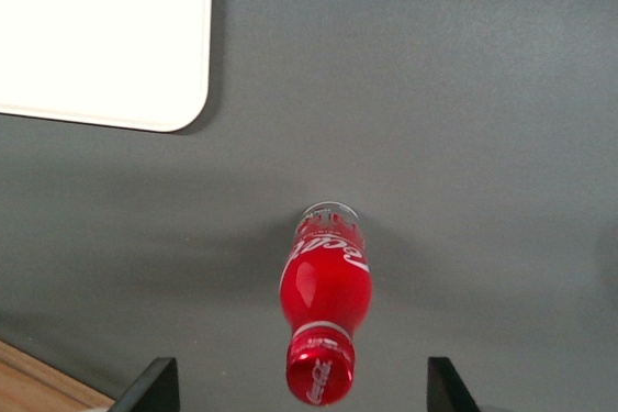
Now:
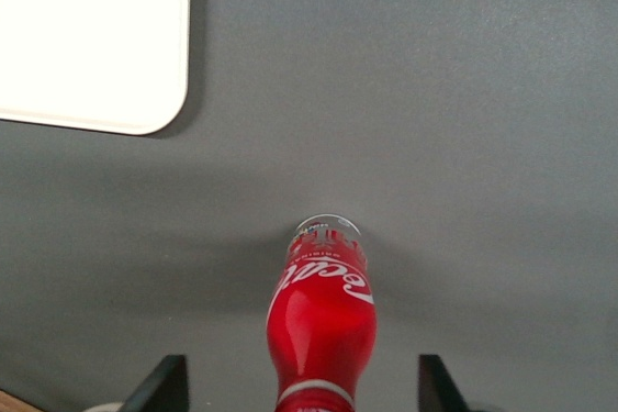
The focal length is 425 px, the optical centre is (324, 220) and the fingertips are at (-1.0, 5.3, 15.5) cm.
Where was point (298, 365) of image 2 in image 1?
[307, 313]
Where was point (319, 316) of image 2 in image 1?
[323, 278]
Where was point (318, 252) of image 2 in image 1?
[322, 230]
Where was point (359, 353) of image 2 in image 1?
[357, 308]
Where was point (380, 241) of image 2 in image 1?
[377, 226]
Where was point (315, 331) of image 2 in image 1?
[319, 288]
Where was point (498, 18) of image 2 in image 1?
[478, 29]
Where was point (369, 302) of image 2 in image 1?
[365, 270]
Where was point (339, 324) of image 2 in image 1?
[340, 284]
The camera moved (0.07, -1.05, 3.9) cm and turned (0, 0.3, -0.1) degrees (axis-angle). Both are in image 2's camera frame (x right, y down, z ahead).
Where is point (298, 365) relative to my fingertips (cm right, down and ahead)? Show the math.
Same point in image 1: (307, 313)
Lens distortion: small
With the camera's turn undone = (307, 313) rotated by (0, -0.3, 0.1) degrees = (305, 313)
Shift in y = 313 - 365 = -52 px
Pixels from centre = 313 - 220 = 93 px
Depth = (focal length · move down - pixels from centre · move ahead) / shift = (425 · (-1.05) - 93 · 3.9) / (-52) = (-446.25 - 362.7) / (-52) = -808.95 / (-52) = 15.6 cm
Right of the camera = (x - centre x) · depth / focal length = (298 - 324) · 15.6 / 425 = -1.0 cm
Down from the camera = (y - centre y) · depth / focal length = (365 - 220) · 15.6 / 425 = 5.3 cm
Offset = (right, down, depth) - fingertips = (-1.0, 5.3, 15.6) - (-1.0, 5.3, 15.5) = (0.0, 0.0, 0.1) cm
Is that point where the fingertips would close? yes
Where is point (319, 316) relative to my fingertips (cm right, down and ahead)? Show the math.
Same point in image 1: (323, 278)
Lens distortion: small
With the camera's turn undone = (323, 278) rotated by (0, -0.3, 0.1) degrees = (321, 278)
Shift in y = 278 - 316 = -38 px
Pixels from centre = 278 - 220 = 58 px
Depth = (focal length · move down - pixels from centre · move ahead) / shift = (425 · (-1.05) - 58 · 3.9) / (-38) = (-446.25 - 226.2) / (-38) = -672.45 / (-38) = 17.7 cm
Right of the camera = (x - centre x) · depth / focal length = (319 - 324) · 17.7 / 425 = -0.2 cm
Down from the camera = (y - centre y) · depth / focal length = (316 - 220) · 17.7 / 425 = 4.0 cm
Offset = (right, down, depth) - fingertips = (-0.2, 4.0, 17.7) - (-1.0, 5.3, 15.5) = (0.8, -1.3, 2.2) cm
Is that point where the fingertips would close? no
